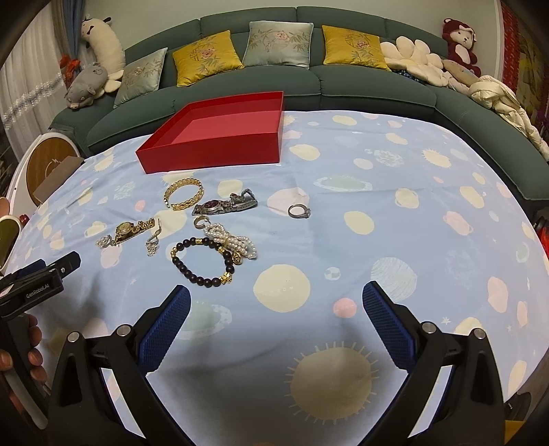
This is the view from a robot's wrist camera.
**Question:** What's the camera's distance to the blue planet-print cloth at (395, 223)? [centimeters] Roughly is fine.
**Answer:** Depth: 21 cm.

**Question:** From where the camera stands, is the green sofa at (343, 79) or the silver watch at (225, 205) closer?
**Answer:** Closer: the silver watch

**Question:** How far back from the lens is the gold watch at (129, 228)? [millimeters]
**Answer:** 224 mm from the camera.

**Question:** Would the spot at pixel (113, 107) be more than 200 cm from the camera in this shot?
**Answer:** No.

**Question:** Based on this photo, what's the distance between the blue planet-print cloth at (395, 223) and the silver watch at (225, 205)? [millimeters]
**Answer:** It's about 195 mm.

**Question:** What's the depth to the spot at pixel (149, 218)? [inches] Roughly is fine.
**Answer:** 10 in or so.

